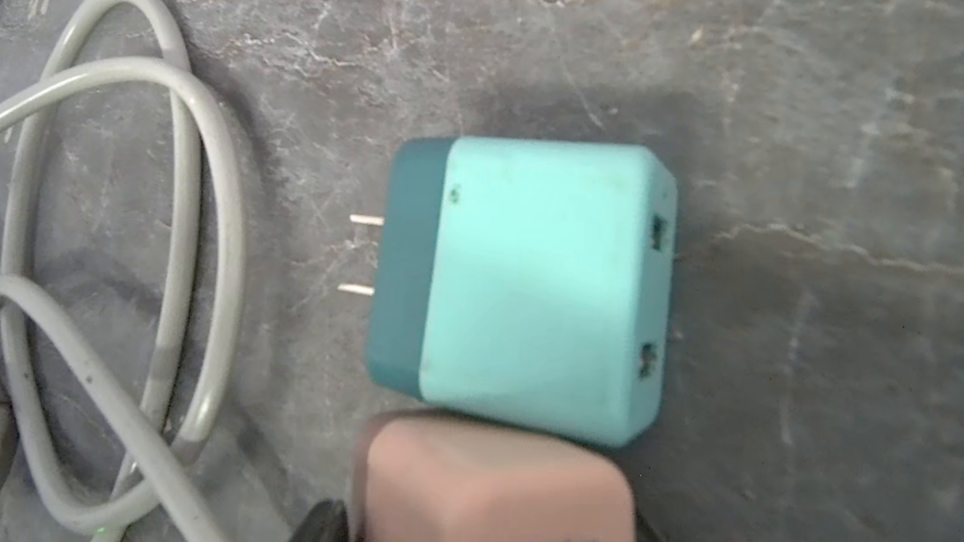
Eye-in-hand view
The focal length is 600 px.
Aligning the claw with the teal plug in the gripper frame takes 0.8 cm to the right and 3.2 cm up.
Looking through the camera, the teal plug is about 8.8 cm away.
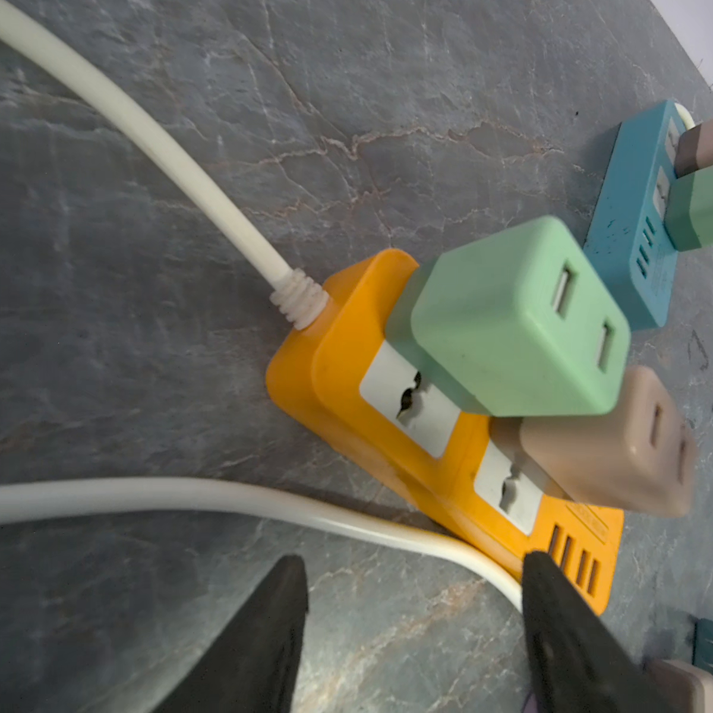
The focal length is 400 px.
Aligning the claw with the blue power strip @ (631,254) in the gripper frame takes 12.1 cm to the right and 3.5 cm up.
Looking through the camera, the blue power strip @ (631,254) is about 21.2 cm away.
